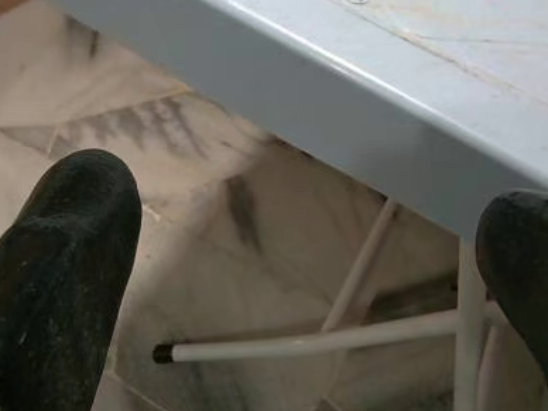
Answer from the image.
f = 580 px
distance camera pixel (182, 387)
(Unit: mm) 830 millimetres
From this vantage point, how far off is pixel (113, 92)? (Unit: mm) 1074 millimetres
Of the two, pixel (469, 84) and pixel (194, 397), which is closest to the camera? pixel (469, 84)
